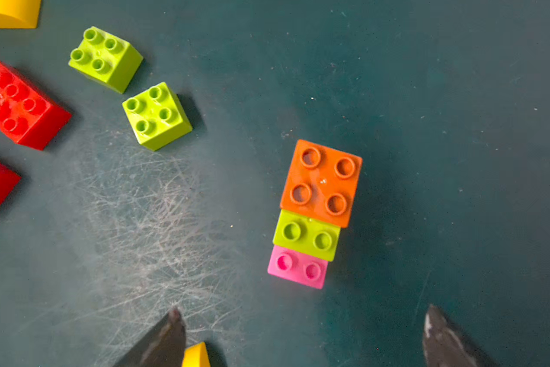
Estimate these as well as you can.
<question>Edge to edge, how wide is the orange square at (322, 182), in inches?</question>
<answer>Just about 1.3 inches.</answer>
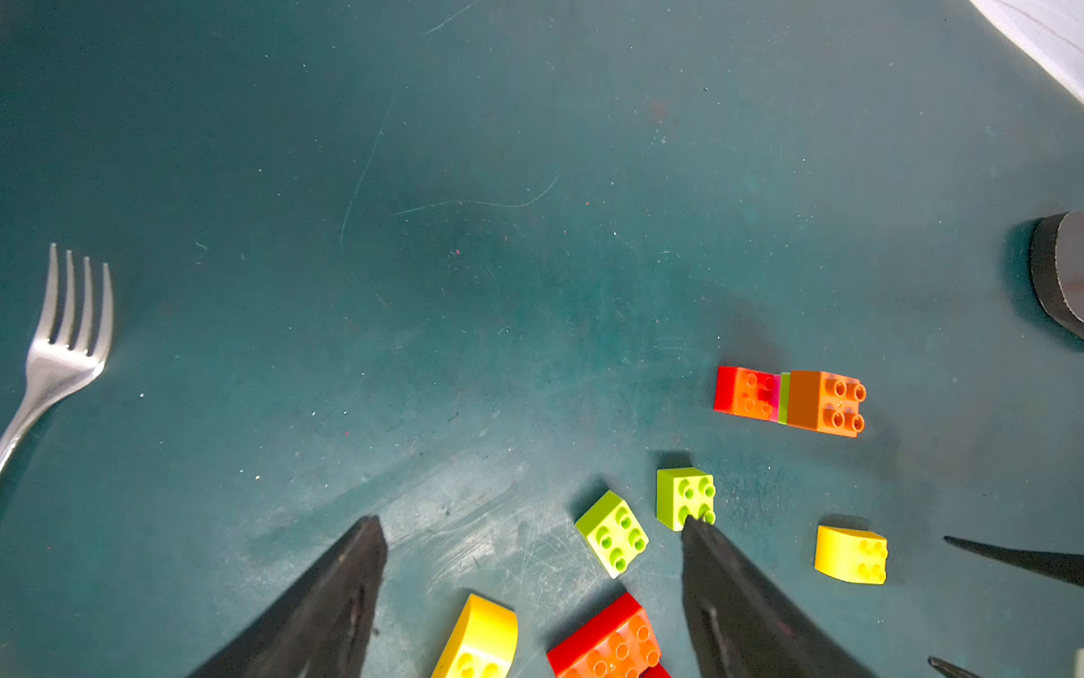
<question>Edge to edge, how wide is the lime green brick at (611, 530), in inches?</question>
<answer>Just about 1.2 inches.</answer>
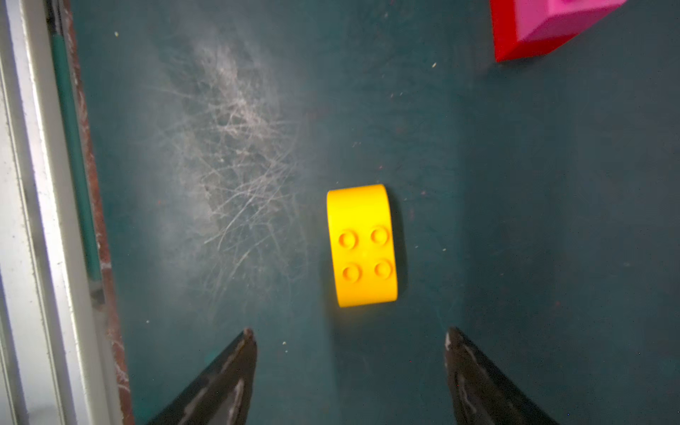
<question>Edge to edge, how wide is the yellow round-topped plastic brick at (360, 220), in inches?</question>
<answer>Just about 1.3 inches.</answer>
